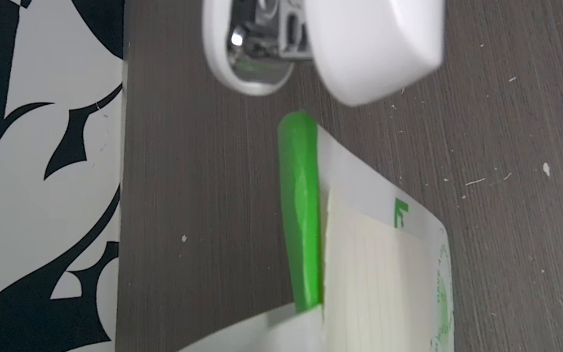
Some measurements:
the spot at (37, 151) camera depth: 47.4 cm.
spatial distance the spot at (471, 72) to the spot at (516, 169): 9.4 cm.
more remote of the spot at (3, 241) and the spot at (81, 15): The spot at (81, 15).
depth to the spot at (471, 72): 34.3 cm.
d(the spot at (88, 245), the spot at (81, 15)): 30.2 cm.
